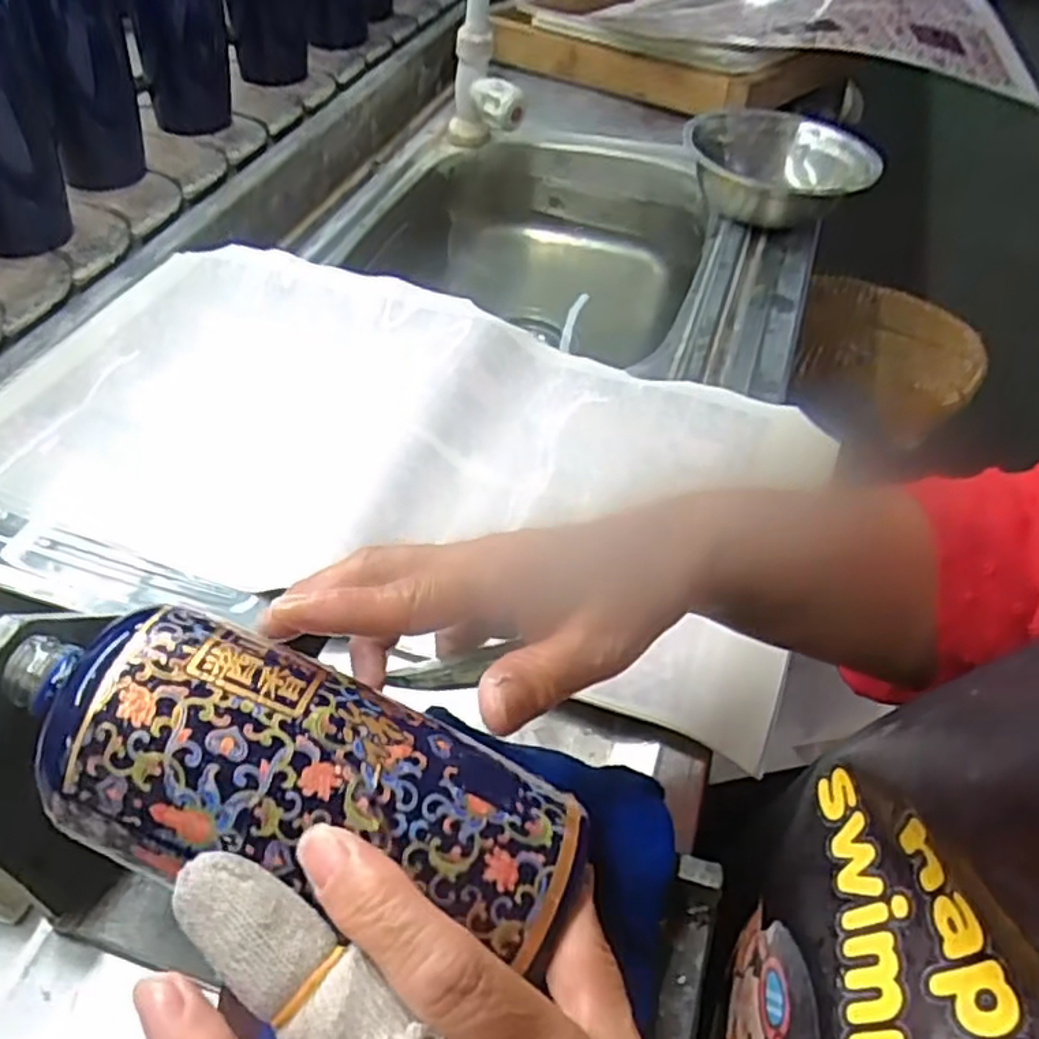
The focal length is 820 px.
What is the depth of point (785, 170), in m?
0.69
